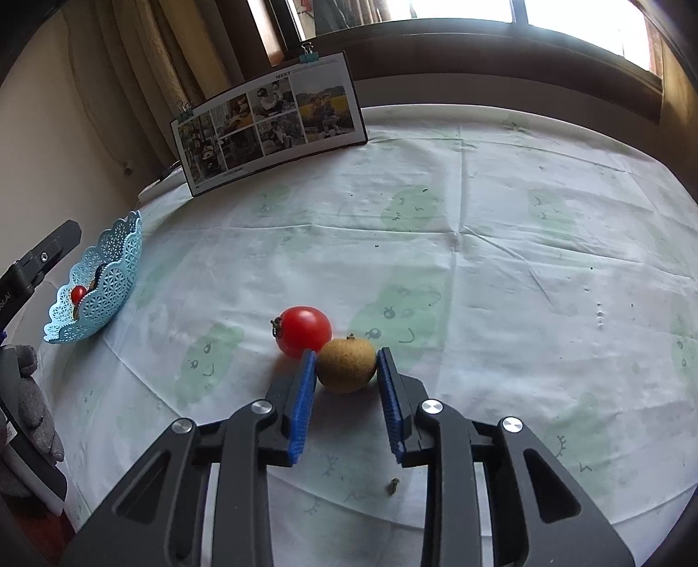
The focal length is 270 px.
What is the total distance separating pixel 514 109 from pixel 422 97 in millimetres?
237

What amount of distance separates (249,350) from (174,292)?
0.12 meters

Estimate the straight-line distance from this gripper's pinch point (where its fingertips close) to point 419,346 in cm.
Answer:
3.6

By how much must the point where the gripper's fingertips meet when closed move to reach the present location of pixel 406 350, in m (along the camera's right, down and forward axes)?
(0.029, -0.005, 0.001)

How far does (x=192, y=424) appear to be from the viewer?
0.212ft

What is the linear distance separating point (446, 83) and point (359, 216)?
1.853ft

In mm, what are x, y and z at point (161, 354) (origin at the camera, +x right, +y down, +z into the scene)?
(-144, 52, 168)

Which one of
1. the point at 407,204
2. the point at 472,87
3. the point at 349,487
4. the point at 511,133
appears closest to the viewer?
the point at 349,487

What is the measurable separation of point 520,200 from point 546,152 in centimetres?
14.1

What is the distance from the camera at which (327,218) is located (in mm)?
221

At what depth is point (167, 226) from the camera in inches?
13.01

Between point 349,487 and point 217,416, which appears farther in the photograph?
point 217,416

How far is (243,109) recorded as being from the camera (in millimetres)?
301

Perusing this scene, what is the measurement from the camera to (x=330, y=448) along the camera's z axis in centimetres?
10.7

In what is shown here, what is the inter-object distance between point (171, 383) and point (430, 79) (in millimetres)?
746

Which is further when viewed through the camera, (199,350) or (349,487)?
(199,350)

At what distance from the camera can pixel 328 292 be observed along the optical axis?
0.17m

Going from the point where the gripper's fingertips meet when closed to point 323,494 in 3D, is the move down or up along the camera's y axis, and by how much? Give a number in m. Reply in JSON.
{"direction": "down", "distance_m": 0.056}

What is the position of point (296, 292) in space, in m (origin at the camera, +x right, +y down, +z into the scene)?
(-0.033, 0.003, 0.174)

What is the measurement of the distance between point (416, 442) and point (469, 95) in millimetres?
714

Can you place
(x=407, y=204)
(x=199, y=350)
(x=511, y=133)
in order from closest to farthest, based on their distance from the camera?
1. (x=199, y=350)
2. (x=407, y=204)
3. (x=511, y=133)

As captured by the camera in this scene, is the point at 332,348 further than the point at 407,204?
No

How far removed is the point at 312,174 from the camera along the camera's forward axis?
29.1cm

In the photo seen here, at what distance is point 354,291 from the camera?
163mm

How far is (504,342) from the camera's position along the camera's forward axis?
117 millimetres

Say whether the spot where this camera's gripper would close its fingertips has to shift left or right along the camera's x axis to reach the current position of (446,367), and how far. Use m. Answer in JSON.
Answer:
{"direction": "right", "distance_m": 0.046}

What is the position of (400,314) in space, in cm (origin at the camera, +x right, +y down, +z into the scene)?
(2.9, 1.5, 14.5)
